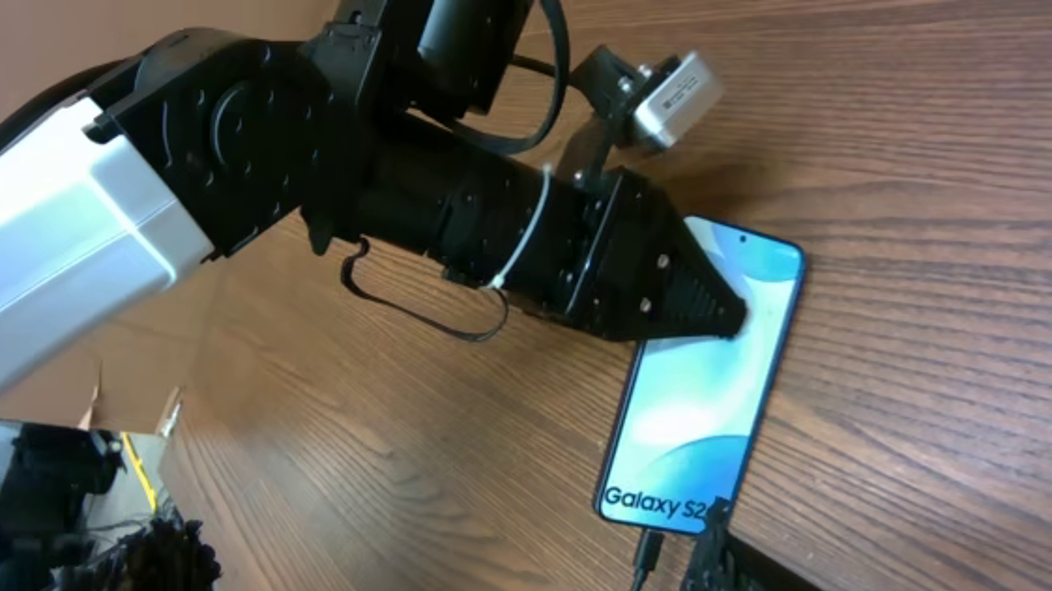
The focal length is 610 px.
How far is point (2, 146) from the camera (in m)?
0.214
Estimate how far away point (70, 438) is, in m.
3.085
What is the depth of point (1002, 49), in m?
0.282
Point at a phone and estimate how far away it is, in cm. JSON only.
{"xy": [701, 376], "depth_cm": 31.3}
